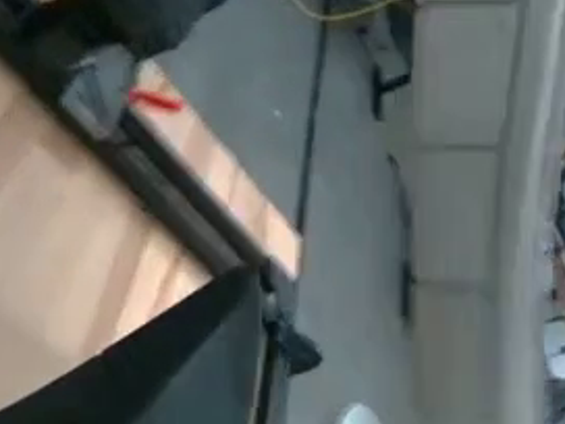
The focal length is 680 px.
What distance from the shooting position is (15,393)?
0.29 m

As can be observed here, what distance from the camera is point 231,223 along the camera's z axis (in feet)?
2.45

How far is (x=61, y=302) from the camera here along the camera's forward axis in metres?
0.54

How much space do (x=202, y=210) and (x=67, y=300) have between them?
20.7cm

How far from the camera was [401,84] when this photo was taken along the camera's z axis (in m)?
5.18

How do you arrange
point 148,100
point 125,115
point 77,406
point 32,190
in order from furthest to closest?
point 148,100
point 125,115
point 32,190
point 77,406

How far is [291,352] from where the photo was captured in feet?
2.44

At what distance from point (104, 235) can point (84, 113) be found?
0.346ft

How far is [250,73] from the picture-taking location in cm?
323.9

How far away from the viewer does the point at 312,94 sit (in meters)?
3.90

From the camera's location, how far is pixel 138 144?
2.179 ft

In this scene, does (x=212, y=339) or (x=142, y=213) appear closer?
(x=212, y=339)

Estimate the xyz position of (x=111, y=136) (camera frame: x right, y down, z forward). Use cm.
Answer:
(-14.9, -6.8, 62.3)

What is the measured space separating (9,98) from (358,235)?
3115mm

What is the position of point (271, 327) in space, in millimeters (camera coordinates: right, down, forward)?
(-10, 124, 750)

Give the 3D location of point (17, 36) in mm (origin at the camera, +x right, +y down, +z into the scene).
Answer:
(-210, -142, 569)

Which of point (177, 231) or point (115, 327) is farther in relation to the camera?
point (177, 231)

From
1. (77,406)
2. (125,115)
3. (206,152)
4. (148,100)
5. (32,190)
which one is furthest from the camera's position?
(206,152)

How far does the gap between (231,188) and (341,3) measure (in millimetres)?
4299

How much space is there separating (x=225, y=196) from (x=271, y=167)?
2260 millimetres

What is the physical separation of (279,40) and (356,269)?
133.5 centimetres

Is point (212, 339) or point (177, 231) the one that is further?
point (177, 231)

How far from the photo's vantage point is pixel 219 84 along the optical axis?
115.36 inches
